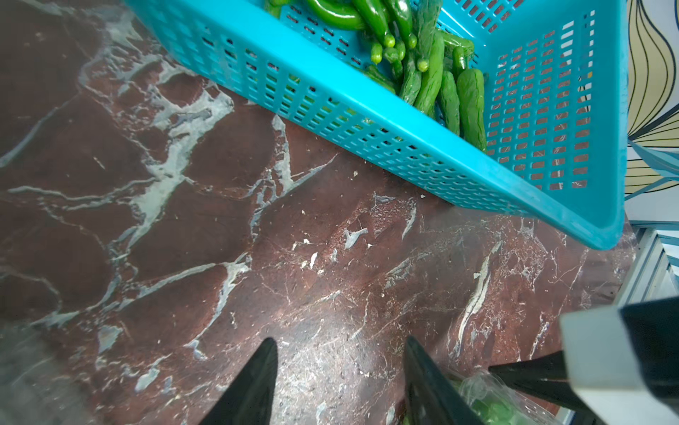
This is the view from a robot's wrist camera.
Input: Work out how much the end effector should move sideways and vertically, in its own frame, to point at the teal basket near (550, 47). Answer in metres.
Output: right: 0.202 metres, up: 0.116 metres
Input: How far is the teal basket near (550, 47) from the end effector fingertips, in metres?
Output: 0.311 metres
